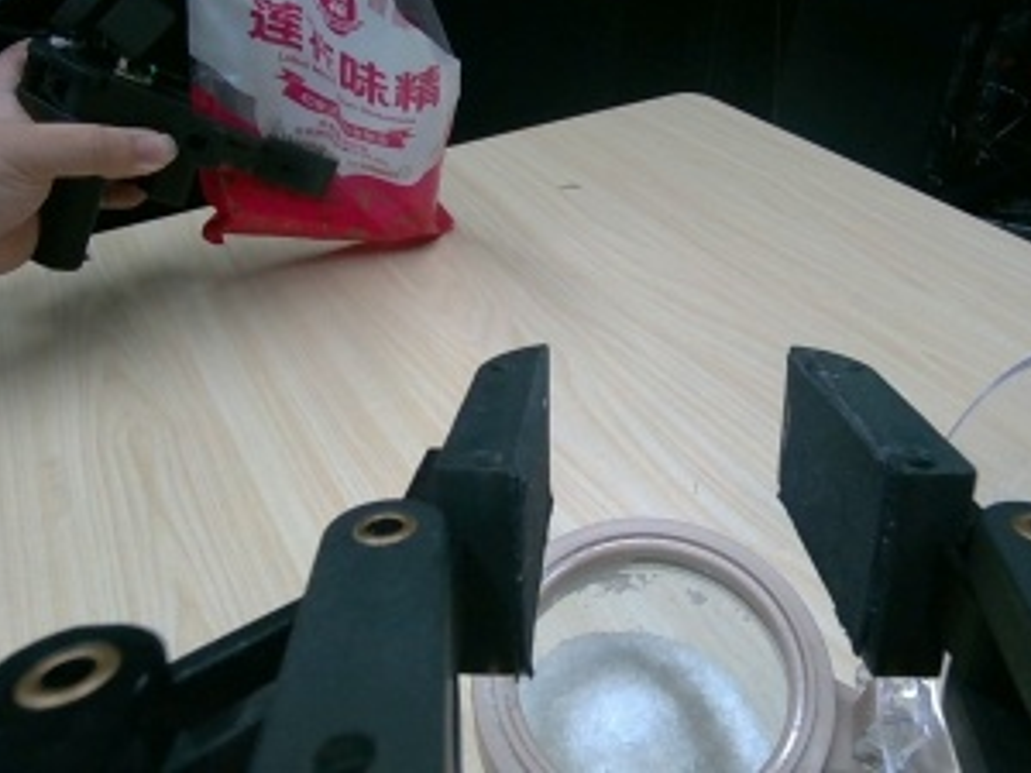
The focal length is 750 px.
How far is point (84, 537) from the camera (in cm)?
29.5
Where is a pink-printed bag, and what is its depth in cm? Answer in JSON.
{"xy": [324, 60], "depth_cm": 36.7}
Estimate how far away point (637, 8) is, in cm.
154.8
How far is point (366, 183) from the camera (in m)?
0.418
